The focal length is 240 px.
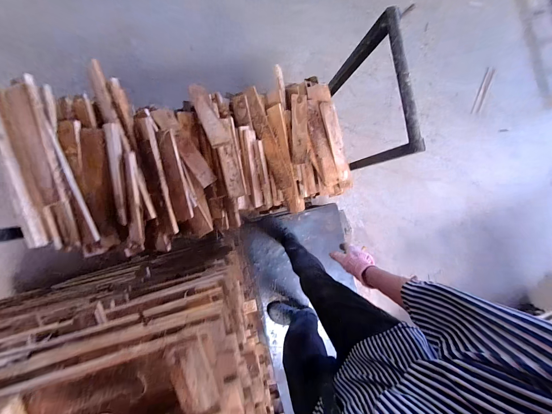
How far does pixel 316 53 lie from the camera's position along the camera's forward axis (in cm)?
205.1

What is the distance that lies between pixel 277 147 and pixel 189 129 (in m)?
0.37

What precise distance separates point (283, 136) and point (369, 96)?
1.38 m

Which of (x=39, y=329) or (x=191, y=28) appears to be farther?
(x=191, y=28)

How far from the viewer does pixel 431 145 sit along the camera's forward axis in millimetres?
2311

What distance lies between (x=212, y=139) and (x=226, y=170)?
0.13m

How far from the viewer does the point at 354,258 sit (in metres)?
0.58

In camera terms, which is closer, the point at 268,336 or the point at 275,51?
the point at 268,336

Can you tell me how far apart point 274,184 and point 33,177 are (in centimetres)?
80.9

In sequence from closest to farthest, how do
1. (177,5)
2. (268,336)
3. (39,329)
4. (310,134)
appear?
(39,329), (310,134), (268,336), (177,5)

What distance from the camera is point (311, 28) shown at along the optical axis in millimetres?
2028

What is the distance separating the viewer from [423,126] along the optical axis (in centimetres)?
223.0

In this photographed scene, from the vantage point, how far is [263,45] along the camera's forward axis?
81.30 inches

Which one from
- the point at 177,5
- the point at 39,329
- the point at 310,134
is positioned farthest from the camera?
the point at 177,5

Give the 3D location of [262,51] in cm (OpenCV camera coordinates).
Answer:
(-11.8, -135.2, 207.5)

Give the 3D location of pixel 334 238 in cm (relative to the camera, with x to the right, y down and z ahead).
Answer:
(29.3, 15.9, 119.2)

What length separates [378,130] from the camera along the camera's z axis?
2029mm

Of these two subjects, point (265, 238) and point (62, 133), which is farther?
point (265, 238)

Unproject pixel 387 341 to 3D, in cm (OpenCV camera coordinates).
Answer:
(21.7, 26.3, 46.5)

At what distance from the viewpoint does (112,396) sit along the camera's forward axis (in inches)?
17.43

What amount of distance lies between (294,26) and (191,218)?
202.0cm

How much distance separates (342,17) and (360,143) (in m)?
1.04

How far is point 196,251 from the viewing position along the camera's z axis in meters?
1.45
